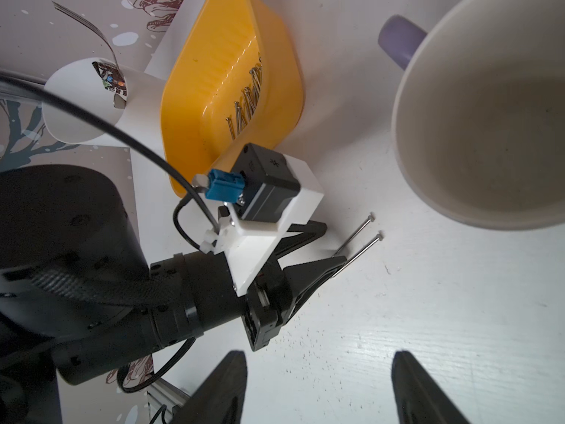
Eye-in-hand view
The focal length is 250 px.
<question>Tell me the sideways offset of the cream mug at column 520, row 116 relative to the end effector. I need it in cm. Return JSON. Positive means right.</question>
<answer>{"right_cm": 12.6}</answer>
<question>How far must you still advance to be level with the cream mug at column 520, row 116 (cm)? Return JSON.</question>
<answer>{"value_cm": 10.6}</answer>
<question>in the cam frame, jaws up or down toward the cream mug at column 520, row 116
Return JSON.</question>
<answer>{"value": "up"}</answer>
